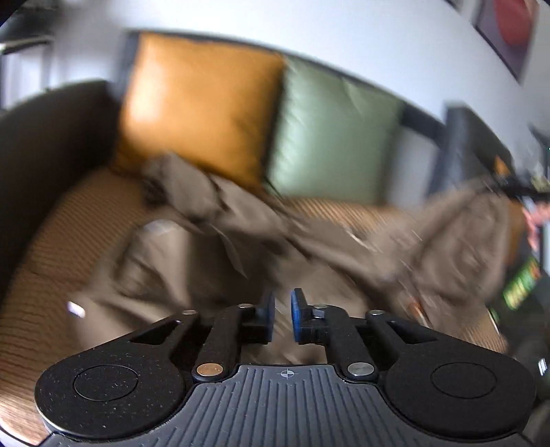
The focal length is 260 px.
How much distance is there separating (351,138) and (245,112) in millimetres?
298

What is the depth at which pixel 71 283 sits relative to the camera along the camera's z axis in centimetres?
32.5

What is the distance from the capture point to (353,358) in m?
0.06

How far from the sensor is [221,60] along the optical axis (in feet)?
1.68

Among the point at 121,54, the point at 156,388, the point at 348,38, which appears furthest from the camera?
the point at 348,38

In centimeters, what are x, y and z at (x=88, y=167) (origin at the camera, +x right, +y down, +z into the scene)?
(-52.4, -18.4, 53.3)

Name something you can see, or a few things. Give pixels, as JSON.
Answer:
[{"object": "sofa", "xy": [41, 144]}]

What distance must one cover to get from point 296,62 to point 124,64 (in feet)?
1.66

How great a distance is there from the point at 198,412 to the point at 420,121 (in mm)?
1076

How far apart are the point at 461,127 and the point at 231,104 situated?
837mm

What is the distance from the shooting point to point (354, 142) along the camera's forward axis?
667 millimetres

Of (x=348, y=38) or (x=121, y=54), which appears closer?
(x=121, y=54)

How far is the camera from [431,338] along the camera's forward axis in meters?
0.07

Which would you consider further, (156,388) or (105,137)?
(105,137)

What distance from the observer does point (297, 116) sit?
0.62 metres

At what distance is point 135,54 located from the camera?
1.645 feet

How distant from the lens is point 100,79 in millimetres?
538

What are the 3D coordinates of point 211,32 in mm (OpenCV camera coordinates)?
(-216, -629, 585)
